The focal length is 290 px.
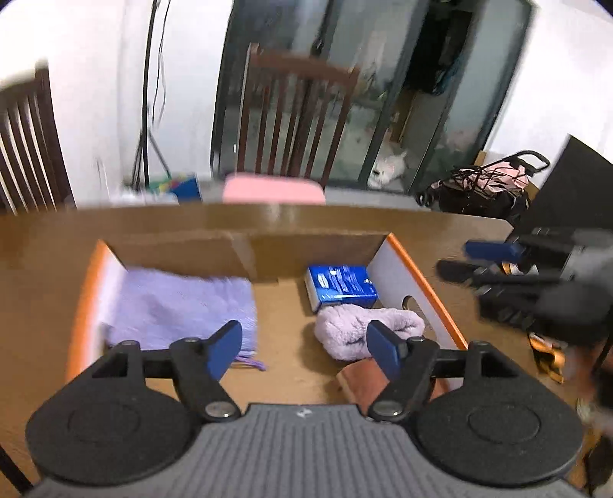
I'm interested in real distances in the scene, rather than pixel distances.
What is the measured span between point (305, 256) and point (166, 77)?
1498mm

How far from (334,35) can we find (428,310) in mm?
1769

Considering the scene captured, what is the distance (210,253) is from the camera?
0.28 meters

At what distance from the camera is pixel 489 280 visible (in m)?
0.15

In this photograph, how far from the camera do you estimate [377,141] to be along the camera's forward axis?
1.95 m

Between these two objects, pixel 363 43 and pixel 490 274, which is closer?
pixel 490 274

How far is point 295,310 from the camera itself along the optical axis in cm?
31.5

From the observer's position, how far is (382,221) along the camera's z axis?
50.2cm

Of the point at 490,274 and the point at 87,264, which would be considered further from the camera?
the point at 87,264

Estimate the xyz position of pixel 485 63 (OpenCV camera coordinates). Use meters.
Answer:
(1.445, -1.546, 1.562)

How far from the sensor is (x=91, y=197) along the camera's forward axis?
3.428 ft

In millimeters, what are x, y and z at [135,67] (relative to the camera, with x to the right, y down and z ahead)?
(-914, -1015, 1085)

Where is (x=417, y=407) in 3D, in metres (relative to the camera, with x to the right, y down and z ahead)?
(0.029, 0.039, 0.062)

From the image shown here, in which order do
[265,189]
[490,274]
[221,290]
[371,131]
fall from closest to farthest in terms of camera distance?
[490,274] < [221,290] < [265,189] < [371,131]

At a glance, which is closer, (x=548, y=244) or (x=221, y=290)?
(x=548, y=244)

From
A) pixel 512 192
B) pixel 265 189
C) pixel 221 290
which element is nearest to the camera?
pixel 221 290

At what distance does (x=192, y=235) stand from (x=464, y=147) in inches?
104.04

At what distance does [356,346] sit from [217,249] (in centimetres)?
16.7

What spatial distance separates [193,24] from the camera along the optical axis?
1039mm

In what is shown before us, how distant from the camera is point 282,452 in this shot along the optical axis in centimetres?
4.7

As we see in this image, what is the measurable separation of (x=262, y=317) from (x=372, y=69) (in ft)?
6.20

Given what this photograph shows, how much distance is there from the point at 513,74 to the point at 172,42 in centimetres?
259.8

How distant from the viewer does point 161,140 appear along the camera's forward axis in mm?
1445
